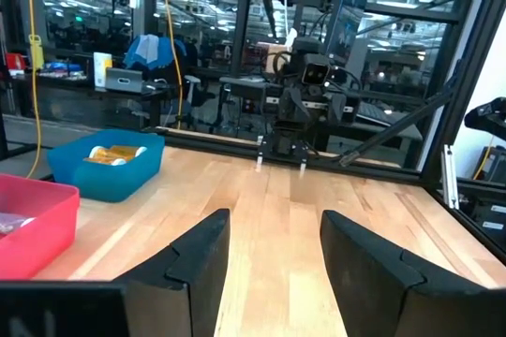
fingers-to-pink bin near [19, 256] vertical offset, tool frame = 4.6 inches down
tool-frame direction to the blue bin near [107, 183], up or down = Down
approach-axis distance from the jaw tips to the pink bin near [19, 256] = 5.7 inches
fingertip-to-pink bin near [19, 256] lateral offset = 9.1 inches left
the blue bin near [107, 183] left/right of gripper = Left
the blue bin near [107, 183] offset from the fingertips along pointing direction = 13.5 inches
